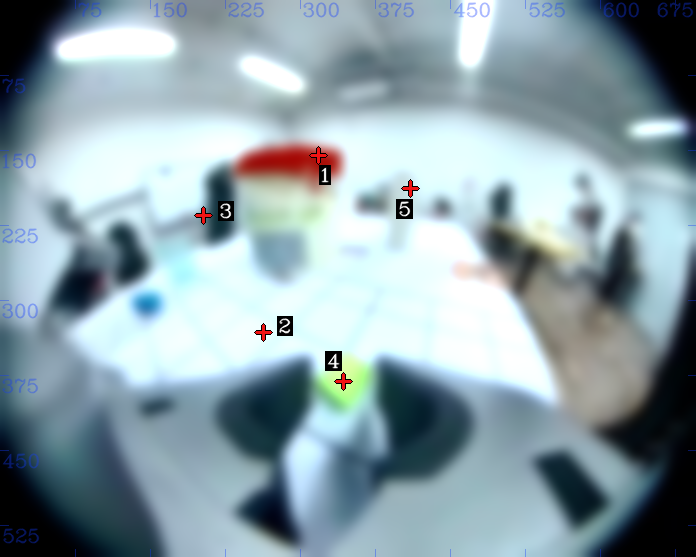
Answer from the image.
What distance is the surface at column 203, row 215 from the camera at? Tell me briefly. The camera is 2.34 m from the surface at column 203, row 215.
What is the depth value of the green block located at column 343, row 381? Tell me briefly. I'd say 0.09 m.
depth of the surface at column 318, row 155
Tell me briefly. 0.19 m or so.
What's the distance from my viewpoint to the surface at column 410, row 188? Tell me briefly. I'd estimate 0.29 m.
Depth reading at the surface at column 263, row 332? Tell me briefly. Looks like 0.16 m.
